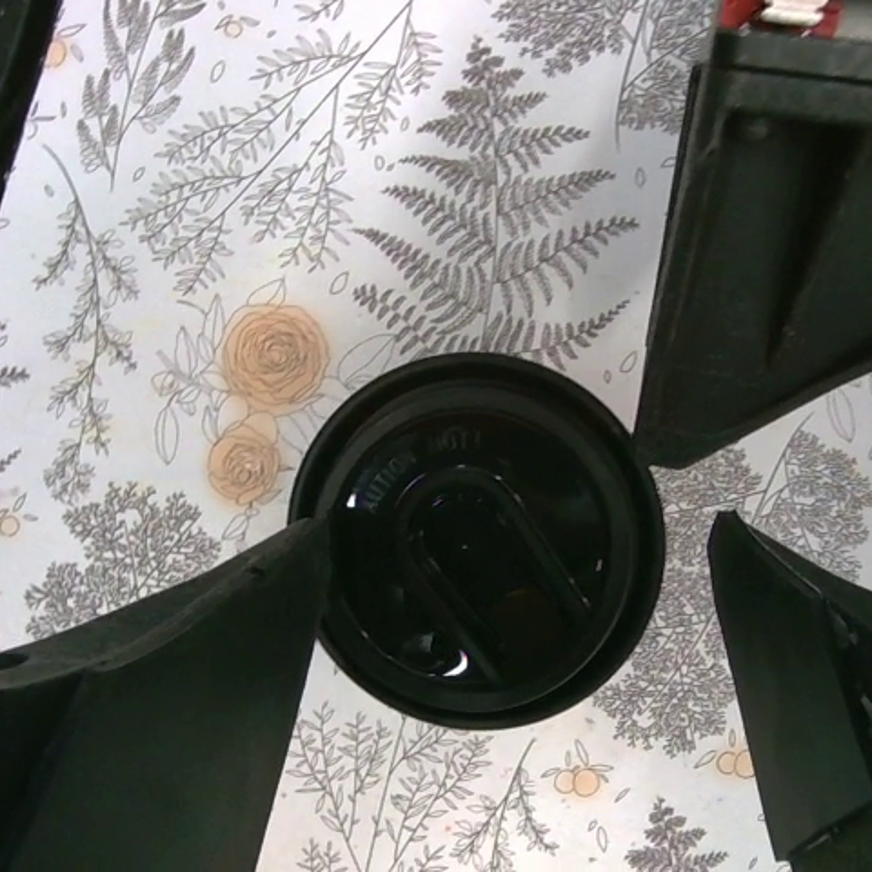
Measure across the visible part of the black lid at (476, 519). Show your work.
Physical size ≈ 8.3 cm
Edges: (437, 359), (527, 722)
Apparent size = sqrt((527 - 437)^2 + (722 - 359)^2) = 374 px
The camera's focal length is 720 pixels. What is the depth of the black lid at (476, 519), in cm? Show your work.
Depth = focal length * physical size / apparent size = 720 * 8.3 / 374 = 16.0 cm
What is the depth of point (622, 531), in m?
0.156
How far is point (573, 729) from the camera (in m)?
0.261
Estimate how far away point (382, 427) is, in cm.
15.8
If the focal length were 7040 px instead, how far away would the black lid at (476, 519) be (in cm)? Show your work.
Depth = focal length * physical size / apparent size = 7040 * 8.3 / 374 = 156.2 cm
